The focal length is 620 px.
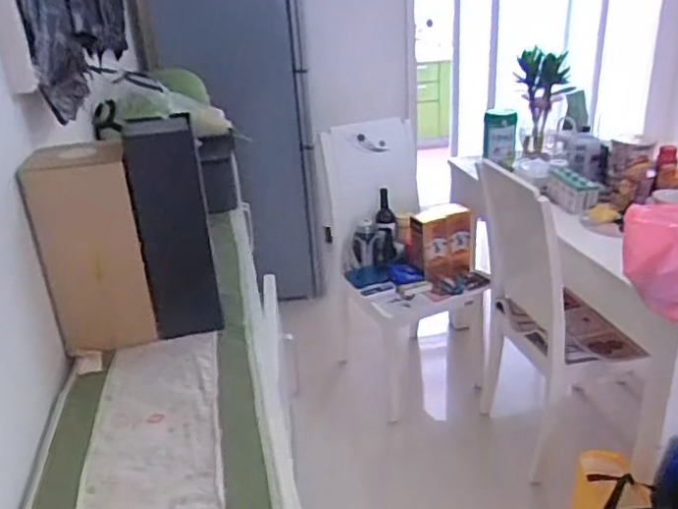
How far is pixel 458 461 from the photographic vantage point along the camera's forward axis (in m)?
2.01

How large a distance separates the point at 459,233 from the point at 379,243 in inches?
11.70

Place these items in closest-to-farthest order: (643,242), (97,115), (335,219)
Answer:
(643,242)
(97,115)
(335,219)

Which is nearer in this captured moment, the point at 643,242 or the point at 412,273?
the point at 643,242

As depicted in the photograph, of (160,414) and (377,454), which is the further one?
(377,454)

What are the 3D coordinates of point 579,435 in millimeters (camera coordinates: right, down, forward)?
(803, 605, 2041)

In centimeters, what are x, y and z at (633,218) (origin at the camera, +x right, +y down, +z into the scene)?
(62.9, -7.7, 130.0)

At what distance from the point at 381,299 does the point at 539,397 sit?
2.087 feet

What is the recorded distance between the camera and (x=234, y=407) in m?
0.86

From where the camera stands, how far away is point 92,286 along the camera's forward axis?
98.9 cm

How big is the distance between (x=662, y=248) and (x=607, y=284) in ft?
0.69

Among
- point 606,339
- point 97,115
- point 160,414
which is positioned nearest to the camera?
point 160,414

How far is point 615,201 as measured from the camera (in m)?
1.83

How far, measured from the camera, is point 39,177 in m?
0.91

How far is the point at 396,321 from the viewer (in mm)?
2078

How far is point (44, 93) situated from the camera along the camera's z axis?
98.8 centimetres

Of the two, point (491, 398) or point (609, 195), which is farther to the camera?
point (491, 398)

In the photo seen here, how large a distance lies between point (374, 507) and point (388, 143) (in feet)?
4.13

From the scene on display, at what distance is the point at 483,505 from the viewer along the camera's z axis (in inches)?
75.13

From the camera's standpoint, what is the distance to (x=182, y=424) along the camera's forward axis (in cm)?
86.3

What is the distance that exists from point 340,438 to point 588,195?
1.11 meters

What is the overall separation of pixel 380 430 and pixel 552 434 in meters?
0.58

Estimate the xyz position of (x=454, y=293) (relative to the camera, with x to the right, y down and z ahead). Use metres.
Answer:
(0.397, 0.133, 2.116)
